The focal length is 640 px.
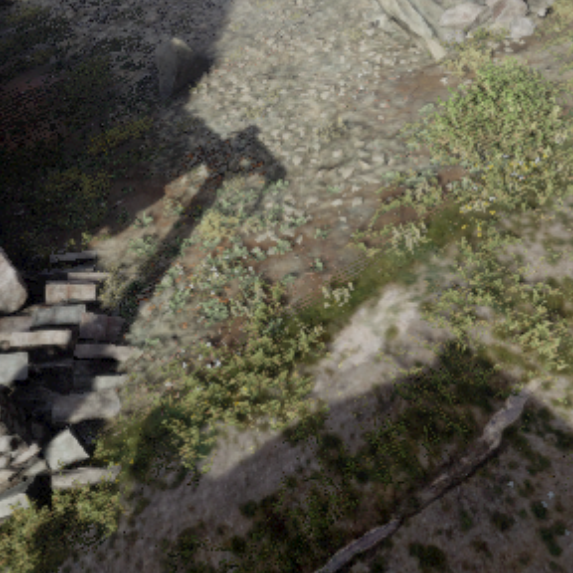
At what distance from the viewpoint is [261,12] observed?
1406 cm

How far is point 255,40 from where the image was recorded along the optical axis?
13.0 m

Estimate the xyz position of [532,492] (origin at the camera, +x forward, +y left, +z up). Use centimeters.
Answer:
(550, -212, -175)

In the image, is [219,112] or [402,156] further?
[219,112]

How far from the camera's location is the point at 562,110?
8754 millimetres

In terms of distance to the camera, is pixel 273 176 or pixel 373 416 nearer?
pixel 373 416

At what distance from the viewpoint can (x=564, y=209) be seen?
7.43 meters

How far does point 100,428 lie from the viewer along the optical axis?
291 inches

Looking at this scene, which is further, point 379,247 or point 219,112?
point 219,112

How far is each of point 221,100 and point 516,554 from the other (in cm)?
909

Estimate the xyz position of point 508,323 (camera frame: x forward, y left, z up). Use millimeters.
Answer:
(6587, -2337, -365)

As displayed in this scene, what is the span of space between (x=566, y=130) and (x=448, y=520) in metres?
5.31

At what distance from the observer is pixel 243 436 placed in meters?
6.67

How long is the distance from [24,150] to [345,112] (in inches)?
247

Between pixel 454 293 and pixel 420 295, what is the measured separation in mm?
381

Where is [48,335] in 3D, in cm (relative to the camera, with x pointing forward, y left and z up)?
(791, 283, -55)

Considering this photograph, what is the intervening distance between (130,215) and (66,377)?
3.11 m

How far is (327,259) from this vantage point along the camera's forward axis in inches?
320

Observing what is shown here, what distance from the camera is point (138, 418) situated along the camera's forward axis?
736 centimetres

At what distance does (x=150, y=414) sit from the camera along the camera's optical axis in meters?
7.34

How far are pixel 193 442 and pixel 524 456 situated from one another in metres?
3.23

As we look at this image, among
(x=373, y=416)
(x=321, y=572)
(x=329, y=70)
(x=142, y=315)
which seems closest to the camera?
(x=321, y=572)

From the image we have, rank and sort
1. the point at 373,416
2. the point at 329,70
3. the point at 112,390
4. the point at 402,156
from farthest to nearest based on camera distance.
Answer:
1. the point at 329,70
2. the point at 402,156
3. the point at 112,390
4. the point at 373,416
